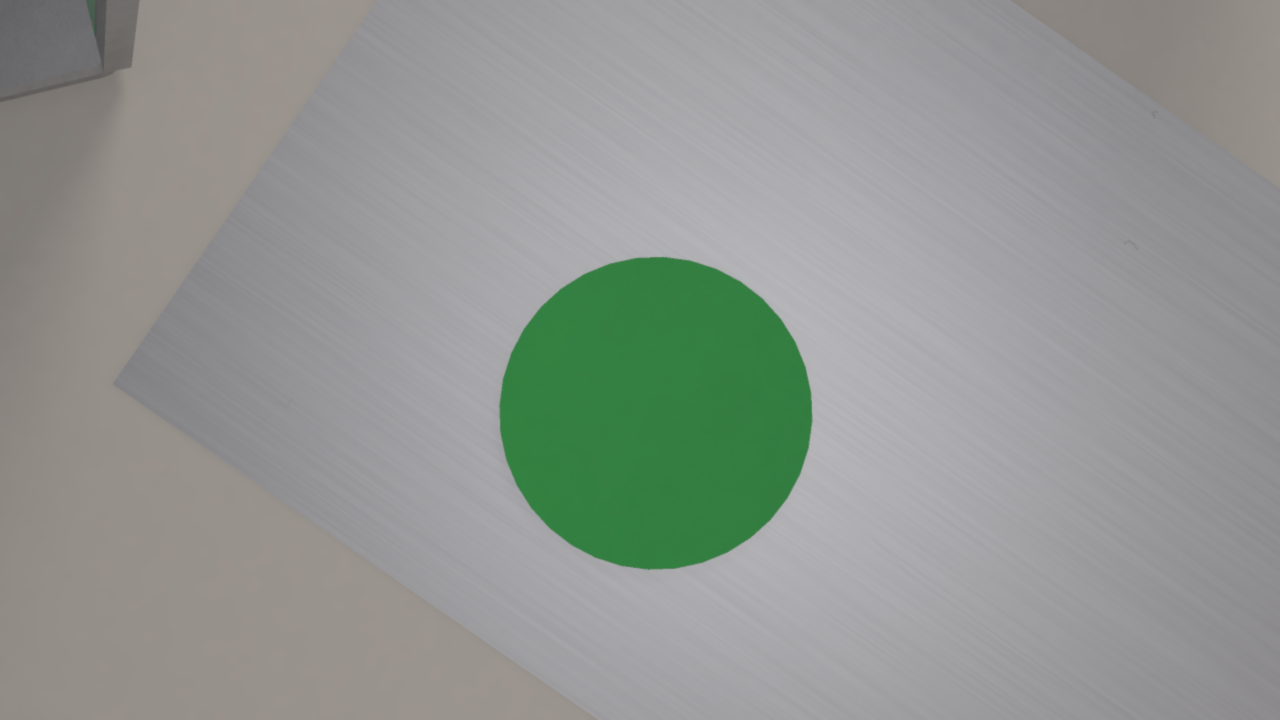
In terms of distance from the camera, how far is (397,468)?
65.9cm

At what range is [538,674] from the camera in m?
0.660

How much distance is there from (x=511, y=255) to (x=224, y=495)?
0.357 feet

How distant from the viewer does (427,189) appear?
65.8cm

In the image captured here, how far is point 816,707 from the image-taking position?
2.167ft

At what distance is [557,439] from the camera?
65.5cm

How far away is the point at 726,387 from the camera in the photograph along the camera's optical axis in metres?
0.655

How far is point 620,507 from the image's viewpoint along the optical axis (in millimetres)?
655

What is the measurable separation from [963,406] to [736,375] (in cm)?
6.7

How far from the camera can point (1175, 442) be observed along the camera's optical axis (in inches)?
25.94

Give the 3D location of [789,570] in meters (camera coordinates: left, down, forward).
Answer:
(-0.043, 0.061, 0.660)

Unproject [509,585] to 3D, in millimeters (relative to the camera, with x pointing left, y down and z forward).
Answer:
(38, 65, 660)

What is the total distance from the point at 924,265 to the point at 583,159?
103 mm

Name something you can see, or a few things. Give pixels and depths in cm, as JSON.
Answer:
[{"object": "coaster", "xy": [655, 413], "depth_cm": 65.5}]
